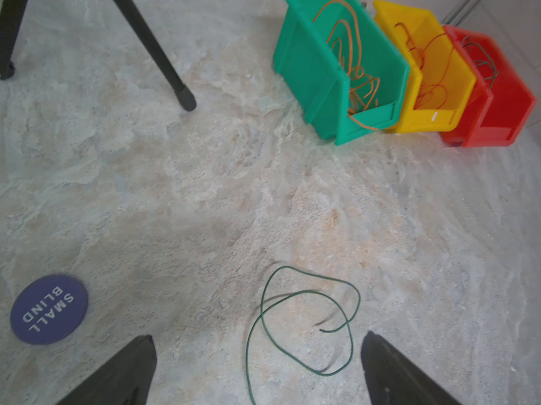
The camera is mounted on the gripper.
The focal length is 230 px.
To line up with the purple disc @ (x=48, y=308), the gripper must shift left.
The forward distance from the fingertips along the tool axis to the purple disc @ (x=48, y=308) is 6cm.
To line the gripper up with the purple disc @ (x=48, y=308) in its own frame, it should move 16cm to the left and 5cm down.
